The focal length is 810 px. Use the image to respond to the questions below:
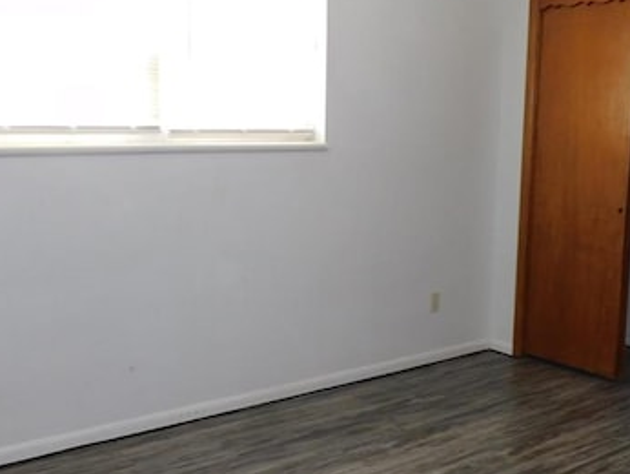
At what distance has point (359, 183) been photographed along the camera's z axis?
4145 mm

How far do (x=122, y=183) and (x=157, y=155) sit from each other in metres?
0.19

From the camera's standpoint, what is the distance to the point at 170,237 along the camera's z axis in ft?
11.6

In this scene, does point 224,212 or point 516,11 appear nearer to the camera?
point 224,212

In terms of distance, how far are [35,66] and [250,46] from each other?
0.99m

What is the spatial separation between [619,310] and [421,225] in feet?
3.78

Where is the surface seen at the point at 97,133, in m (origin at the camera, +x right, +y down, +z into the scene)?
(-0.90, -0.43, 3.39)

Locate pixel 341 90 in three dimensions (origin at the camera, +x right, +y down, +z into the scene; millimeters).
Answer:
(134, -728, 4005)

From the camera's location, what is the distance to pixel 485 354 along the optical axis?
477cm

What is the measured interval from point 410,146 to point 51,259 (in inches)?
77.5

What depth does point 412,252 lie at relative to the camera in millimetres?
4427

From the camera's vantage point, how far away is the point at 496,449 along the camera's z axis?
3427 mm

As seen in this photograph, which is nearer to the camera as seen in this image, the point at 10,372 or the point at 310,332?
the point at 10,372

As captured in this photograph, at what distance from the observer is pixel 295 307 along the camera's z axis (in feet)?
13.1

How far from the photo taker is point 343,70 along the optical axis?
157 inches

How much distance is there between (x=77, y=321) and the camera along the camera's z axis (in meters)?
3.35

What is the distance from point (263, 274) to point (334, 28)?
4.08 ft

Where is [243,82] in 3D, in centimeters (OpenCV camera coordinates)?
(-33, -71, 376)

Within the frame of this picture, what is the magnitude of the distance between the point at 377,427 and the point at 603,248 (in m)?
1.61

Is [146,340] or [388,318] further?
[388,318]

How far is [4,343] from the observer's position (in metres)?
3.20
